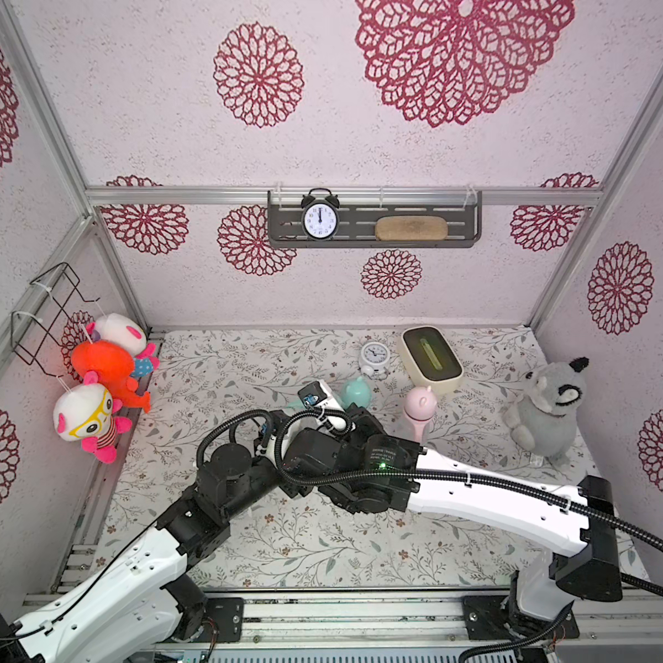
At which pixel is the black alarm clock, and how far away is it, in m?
(320, 219), 0.914 m
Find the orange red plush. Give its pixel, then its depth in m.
(109, 360), 0.909 m
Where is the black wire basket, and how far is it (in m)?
(29, 333), 0.745 m
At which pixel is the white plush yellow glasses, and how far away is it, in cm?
(86, 412), 81.7 cm
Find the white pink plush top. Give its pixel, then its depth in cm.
(111, 327), 95.4 cm
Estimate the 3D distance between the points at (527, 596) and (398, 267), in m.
0.81
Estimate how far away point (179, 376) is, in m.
1.13
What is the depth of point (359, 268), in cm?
113.6
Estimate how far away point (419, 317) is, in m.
1.27
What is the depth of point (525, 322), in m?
1.28
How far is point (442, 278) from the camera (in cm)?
115.7
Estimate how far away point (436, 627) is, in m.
0.76
